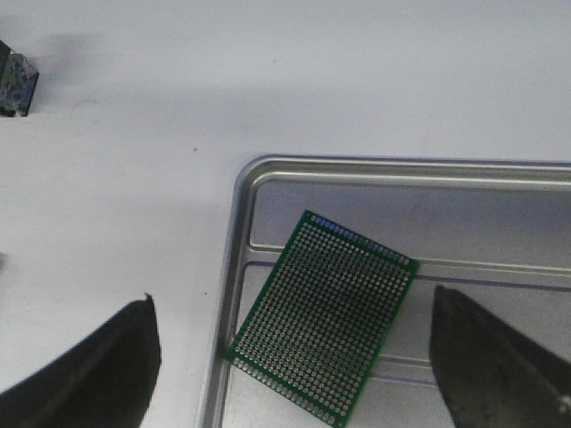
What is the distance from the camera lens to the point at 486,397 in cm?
8.9

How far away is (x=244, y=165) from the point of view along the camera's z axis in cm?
24.8

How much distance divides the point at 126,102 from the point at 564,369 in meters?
0.260

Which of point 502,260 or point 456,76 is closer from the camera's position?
point 502,260

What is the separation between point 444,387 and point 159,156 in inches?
7.82

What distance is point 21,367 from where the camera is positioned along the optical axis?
0.232 metres

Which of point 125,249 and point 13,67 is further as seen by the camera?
point 13,67

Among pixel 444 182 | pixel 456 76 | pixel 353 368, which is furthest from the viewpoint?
pixel 456 76

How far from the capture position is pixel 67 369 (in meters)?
0.082

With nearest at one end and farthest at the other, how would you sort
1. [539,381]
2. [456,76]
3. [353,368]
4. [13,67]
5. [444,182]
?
[539,381] < [353,368] < [444,182] < [456,76] < [13,67]

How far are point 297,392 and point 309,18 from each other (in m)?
0.207

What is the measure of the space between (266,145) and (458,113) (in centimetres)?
10.1

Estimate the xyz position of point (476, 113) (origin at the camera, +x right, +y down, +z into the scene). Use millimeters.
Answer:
(98, -52, 234)

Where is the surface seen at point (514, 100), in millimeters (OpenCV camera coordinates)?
(116, -57, 233)

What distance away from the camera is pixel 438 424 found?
0.190 m

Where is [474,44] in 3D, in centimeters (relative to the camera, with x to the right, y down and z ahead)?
(10.2, -9.2, 24.8)

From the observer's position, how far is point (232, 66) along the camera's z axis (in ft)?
0.888

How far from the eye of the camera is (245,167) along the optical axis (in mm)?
235

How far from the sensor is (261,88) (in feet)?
0.859

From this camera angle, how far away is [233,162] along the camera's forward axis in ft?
0.819

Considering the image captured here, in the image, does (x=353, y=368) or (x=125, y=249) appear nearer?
(x=353, y=368)

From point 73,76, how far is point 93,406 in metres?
0.258

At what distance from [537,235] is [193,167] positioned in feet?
0.570
